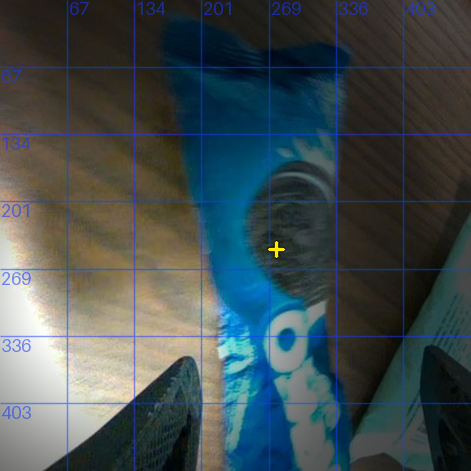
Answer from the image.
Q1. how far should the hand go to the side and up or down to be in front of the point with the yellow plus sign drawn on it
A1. Left by 0.006 metres and up by 0.019 metres.

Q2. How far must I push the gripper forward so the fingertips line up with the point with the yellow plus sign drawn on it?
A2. 0.033 metres.

